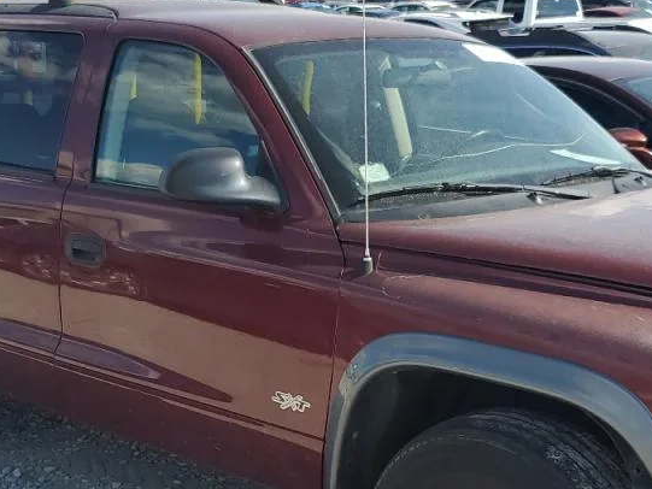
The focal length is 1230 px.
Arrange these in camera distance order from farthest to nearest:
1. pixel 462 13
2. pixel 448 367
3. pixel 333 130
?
pixel 462 13 → pixel 333 130 → pixel 448 367

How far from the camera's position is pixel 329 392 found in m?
3.45

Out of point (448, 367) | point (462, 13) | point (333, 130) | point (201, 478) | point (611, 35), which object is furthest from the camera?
point (462, 13)

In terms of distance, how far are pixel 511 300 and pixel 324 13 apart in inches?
72.6

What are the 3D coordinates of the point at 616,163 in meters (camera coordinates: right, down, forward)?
(1.01, -0.28, 4.29)

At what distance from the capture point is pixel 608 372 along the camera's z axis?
285cm

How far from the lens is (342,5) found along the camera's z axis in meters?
28.0

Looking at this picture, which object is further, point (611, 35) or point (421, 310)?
point (611, 35)

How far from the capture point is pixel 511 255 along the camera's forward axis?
10.7 ft

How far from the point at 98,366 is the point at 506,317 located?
1.63m

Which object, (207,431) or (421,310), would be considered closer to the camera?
(421,310)

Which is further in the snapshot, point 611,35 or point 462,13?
point 462,13

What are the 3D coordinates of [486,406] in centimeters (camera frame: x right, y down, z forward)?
(44, 44, 332)

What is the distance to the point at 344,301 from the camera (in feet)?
11.2

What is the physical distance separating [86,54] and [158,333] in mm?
1049

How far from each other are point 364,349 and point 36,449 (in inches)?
99.6

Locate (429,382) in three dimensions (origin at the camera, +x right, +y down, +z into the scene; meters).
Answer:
(0.29, 0.38, 3.40)

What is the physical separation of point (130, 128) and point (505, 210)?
1.32 m

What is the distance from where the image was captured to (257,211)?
3.63 m

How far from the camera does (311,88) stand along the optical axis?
3.83 meters

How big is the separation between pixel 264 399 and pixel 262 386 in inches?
1.6

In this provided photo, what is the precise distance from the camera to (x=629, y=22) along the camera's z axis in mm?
22378

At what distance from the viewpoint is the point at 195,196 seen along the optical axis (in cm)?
347
